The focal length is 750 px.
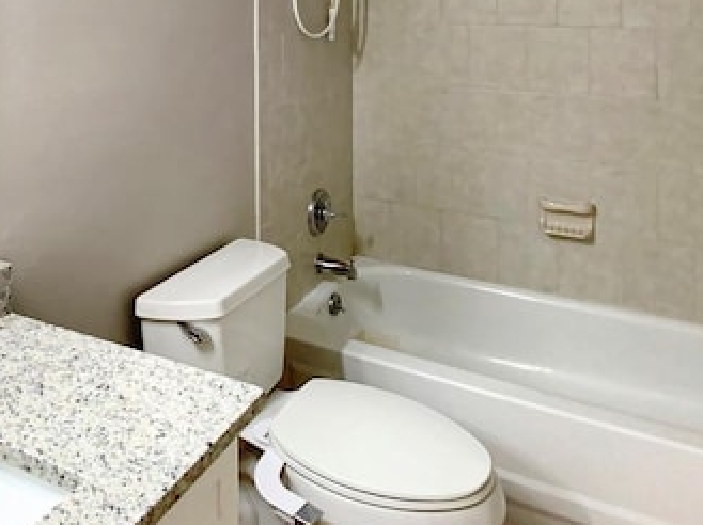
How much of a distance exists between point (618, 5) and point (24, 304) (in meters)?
2.05

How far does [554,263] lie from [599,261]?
0.15m

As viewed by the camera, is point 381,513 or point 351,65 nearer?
point 381,513

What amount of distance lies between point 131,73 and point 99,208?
325 millimetres

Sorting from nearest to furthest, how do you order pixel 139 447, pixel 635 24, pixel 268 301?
1. pixel 139 447
2. pixel 268 301
3. pixel 635 24

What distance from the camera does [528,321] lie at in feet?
9.15

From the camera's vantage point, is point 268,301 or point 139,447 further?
point 268,301

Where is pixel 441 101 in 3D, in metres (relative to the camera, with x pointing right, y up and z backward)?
(0.33, 0.60, -2.80)

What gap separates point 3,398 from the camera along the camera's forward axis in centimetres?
110

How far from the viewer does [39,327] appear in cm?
134

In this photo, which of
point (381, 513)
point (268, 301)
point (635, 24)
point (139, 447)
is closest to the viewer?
point (139, 447)

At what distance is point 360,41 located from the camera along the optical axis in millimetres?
2839

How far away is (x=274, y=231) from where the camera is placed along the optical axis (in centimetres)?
239

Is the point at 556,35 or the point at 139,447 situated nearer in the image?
the point at 139,447

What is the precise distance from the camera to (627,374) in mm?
2700

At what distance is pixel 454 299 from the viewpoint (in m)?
2.86

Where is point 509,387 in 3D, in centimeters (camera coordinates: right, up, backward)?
(43, -34, -222)

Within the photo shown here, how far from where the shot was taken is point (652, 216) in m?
2.64

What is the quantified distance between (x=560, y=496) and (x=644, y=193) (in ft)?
3.44

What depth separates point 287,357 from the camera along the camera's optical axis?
2.45 m

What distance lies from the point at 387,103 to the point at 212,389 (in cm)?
193

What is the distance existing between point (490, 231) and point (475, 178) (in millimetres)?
203

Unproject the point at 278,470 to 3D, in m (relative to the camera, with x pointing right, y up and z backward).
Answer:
(-0.17, -0.45, -1.71)
